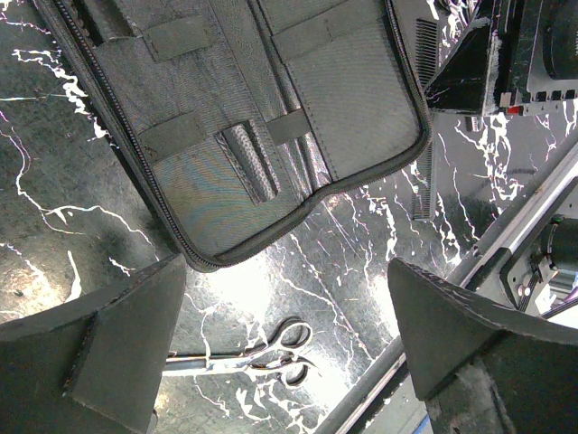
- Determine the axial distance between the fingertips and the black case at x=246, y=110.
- 0.124 m
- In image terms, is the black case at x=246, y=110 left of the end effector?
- yes
